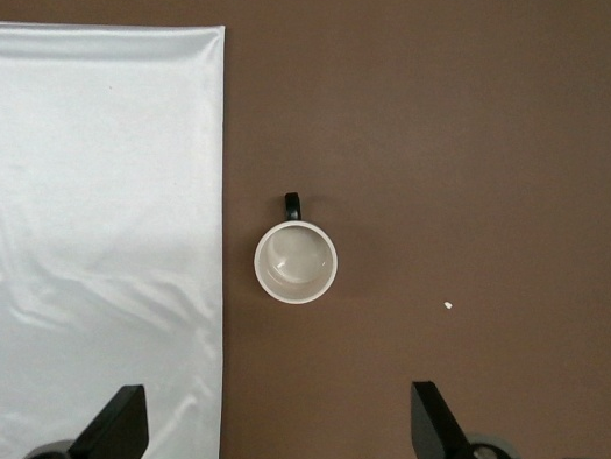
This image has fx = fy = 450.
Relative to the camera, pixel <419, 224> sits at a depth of 598 mm.
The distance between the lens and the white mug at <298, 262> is 606 mm.
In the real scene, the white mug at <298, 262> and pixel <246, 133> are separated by 185 mm, point to point.
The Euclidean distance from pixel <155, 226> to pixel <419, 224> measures 353 mm.
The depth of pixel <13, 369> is 627 mm.
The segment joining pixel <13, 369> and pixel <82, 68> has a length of 425 mm.
